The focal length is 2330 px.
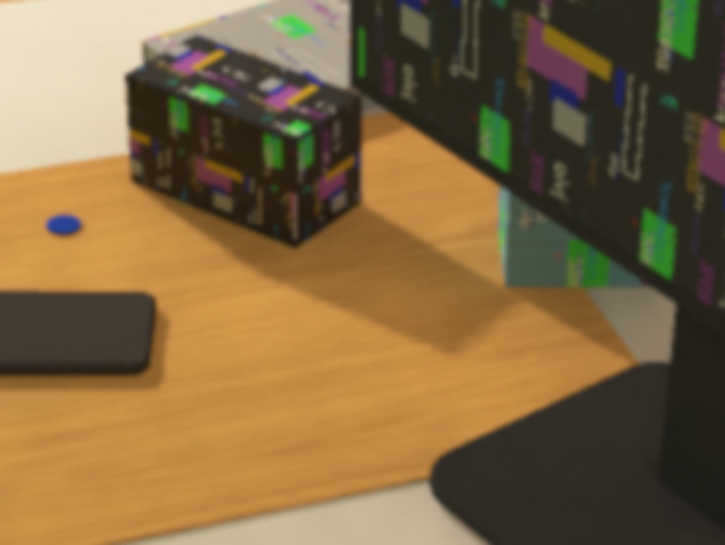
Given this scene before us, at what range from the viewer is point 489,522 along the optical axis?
1104 millimetres

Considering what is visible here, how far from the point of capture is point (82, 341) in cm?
123.1

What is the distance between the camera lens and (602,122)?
41.62 inches

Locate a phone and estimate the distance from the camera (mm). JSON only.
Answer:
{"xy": [12, 335], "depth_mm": 1235}

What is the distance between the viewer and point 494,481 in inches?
44.48

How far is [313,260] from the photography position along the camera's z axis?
1.312 meters

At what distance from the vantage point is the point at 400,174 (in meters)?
1.392

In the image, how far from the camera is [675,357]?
1.086 m

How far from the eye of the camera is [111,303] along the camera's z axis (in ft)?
4.135

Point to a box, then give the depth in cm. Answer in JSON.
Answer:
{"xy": [246, 138], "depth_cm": 130.4}
